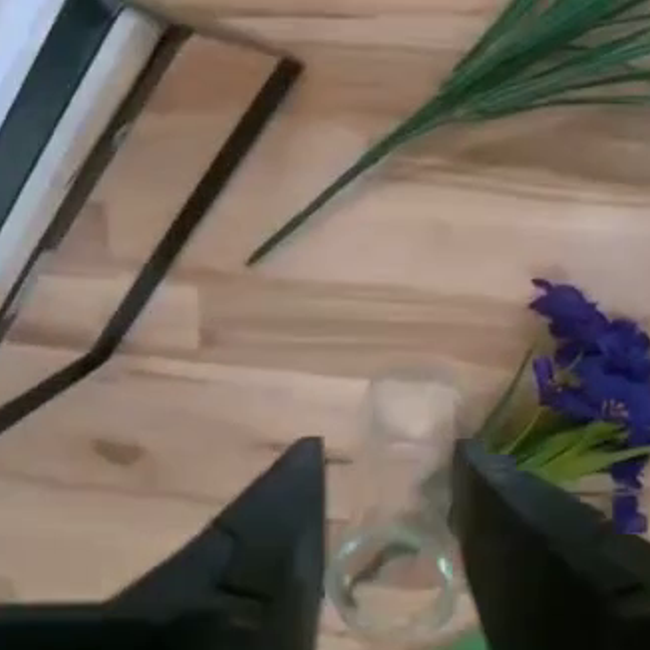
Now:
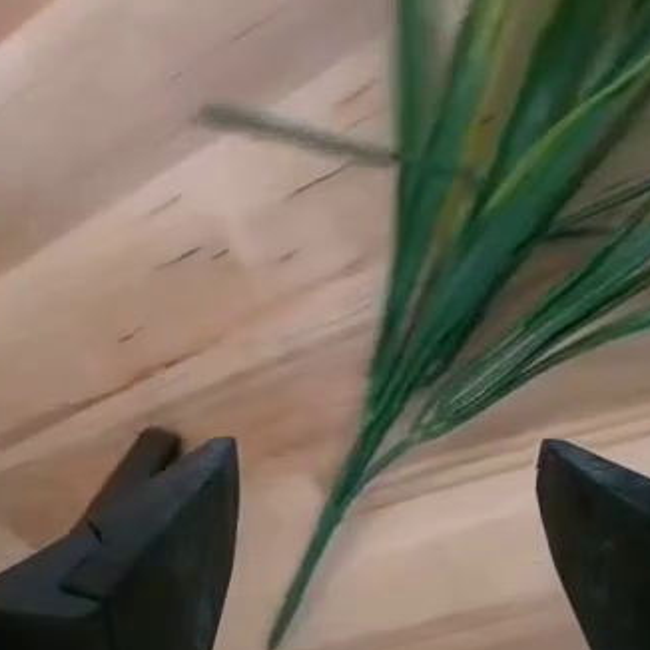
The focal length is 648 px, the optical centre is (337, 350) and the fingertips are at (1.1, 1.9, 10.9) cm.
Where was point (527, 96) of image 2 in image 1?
out of view
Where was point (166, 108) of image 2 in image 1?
out of view
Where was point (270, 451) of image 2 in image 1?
[350, 107]
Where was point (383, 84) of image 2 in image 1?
out of view
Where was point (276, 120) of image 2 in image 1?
out of view
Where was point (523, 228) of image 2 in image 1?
[603, 6]
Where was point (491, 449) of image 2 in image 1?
[479, 167]
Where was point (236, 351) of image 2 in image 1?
[378, 29]
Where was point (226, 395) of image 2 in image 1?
[353, 55]
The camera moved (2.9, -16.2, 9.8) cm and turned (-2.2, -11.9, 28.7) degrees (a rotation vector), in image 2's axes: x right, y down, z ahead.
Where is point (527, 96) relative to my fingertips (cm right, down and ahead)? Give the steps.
In image 1: out of view, so can't triangulate
Depth by eye ≈ 13.5 cm
Right of the camera = (x - centre x) · depth / focal length = (527 - 337) · 13.5 / 648 = 4.0 cm
Down from the camera = (y - centre y) · depth / focal length = (96 - 350) · 13.5 / 648 = -5.3 cm
Offset = (right, down, depth) - fingertips = (4.0, -5.3, 13.5) - (1.1, 1.9, 10.9) = (2.9, -7.2, 2.6) cm
Is that point where the fingertips would close? no
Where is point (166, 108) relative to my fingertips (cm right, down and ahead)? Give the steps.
In image 1: out of view, so can't triangulate
Depth by eye ≈ 15.4 cm
Right of the camera = (x - centre x) · depth / focal length = (166 - 337) · 15.4 / 648 = -4.1 cm
Down from the camera = (y - centre y) · depth / focal length = (108 - 350) · 15.4 / 648 = -5.8 cm
Offset = (right, down, depth) - fingertips = (-4.1, -5.8, 15.4) - (1.1, 1.9, 10.9) = (-5.2, -7.7, 4.5) cm
Is that point where the fingertips would close? no
